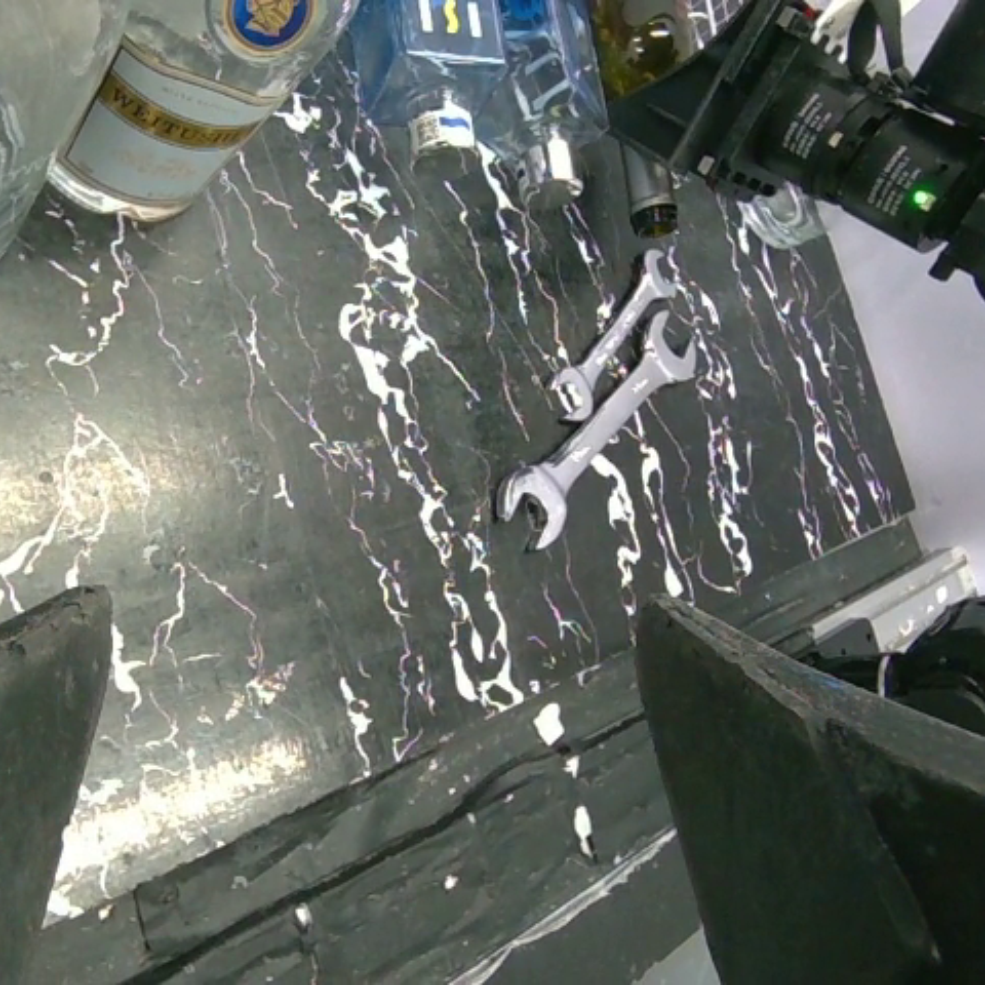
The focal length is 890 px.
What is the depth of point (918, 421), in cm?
76.6
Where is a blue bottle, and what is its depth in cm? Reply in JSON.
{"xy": [427, 42], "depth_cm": 41.0}
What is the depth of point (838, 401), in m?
0.711
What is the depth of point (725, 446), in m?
0.606
